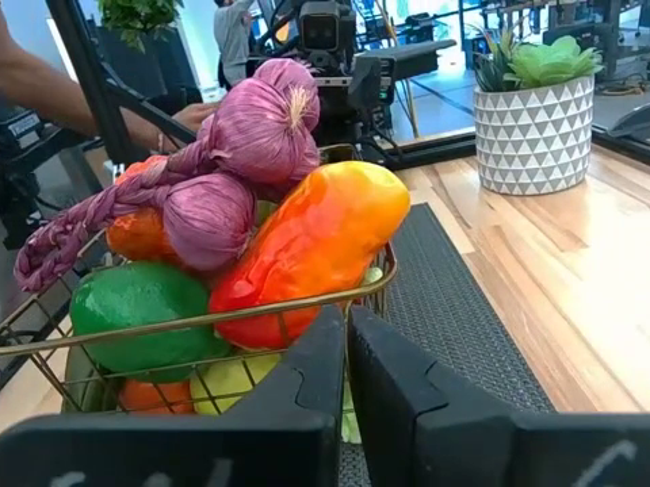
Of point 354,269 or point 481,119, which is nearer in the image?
point 354,269

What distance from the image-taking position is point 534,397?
281 millimetres

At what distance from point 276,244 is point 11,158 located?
759 mm

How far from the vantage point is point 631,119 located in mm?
632

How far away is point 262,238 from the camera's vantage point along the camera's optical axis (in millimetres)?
218

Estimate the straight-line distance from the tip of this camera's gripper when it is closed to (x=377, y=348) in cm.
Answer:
3.0

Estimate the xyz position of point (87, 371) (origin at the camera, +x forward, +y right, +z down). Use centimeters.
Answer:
(25.4, -14.2, 7.6)

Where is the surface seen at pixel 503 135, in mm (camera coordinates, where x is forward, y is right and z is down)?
(530, 210, -127)

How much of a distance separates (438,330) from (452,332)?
11 mm

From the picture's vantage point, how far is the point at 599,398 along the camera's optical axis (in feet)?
0.889

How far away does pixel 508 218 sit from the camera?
0.498 m

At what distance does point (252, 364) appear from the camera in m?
0.245

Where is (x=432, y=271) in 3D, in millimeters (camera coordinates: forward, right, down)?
(431, 103, 27)

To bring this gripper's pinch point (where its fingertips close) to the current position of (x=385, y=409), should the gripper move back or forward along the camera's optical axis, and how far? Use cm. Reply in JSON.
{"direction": "back", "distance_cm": 3.7}

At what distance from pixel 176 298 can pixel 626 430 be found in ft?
0.738

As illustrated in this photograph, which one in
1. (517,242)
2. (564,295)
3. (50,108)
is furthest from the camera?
(50,108)

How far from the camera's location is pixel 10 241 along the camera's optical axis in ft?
2.544

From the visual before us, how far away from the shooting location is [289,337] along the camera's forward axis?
22.4 cm

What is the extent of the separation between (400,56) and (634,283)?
35.4 centimetres

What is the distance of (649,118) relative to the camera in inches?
24.35

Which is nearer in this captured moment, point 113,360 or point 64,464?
point 64,464

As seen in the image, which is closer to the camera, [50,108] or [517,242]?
[517,242]

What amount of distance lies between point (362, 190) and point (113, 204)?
14.1 centimetres

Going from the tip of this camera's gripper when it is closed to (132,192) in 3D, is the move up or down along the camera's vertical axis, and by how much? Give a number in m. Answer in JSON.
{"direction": "up", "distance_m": 0.047}

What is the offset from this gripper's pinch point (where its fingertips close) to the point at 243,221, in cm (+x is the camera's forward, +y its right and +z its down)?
(10.9, -4.6, -3.0)

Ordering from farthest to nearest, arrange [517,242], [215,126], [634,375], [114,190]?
[517,242] > [634,375] > [114,190] > [215,126]

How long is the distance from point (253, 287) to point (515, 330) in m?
0.220
